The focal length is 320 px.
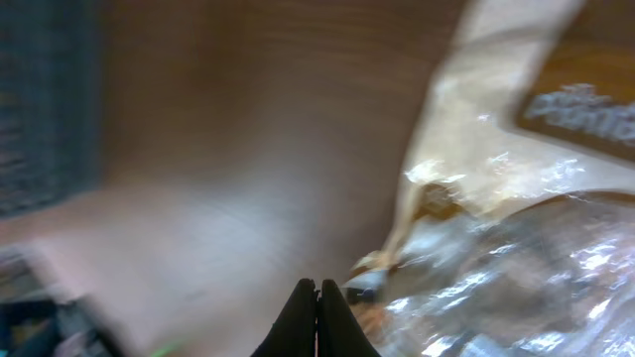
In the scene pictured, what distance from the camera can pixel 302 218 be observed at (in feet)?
0.857

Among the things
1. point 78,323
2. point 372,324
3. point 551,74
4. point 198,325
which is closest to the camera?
point 551,74

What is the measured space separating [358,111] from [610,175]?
13.7cm

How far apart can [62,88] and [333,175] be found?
16.04 inches

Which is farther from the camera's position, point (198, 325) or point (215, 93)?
point (198, 325)

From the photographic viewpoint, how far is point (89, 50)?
1.430ft

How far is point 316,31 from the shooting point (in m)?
0.234

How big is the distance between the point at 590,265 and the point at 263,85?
24.2 centimetres

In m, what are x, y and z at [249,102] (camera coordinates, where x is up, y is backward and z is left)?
(0.065, -0.281, 0.057)

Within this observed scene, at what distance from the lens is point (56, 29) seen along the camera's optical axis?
39.7 cm

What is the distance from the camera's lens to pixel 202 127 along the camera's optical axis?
324 mm

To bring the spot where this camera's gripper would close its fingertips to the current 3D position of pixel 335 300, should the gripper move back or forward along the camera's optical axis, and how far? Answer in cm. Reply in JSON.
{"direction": "back", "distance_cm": 1.9}

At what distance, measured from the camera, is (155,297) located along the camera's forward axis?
42.5 cm

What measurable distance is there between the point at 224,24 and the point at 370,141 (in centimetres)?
17.8

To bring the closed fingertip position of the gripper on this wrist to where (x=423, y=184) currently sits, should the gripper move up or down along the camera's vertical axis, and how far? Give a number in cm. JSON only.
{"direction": "up", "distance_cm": 3.0}

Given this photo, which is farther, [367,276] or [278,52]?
[278,52]

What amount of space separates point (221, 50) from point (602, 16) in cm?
26.6

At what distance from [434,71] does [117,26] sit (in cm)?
40.2

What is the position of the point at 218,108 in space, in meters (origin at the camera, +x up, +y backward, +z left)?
(0.065, -0.306, 0.091)

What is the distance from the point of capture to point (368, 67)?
21.4 cm

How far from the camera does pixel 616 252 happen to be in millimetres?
148

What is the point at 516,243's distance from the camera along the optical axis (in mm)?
161

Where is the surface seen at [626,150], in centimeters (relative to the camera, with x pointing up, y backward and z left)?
(1.2, -14.5, -14.2)

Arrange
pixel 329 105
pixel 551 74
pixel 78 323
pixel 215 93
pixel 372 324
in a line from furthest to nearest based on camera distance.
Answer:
pixel 78 323
pixel 215 93
pixel 329 105
pixel 372 324
pixel 551 74

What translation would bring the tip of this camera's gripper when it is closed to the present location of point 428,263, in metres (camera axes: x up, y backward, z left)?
(-0.013, -0.084, -0.063)

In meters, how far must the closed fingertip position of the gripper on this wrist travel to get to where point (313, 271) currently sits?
0.172

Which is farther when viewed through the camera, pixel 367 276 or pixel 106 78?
pixel 106 78
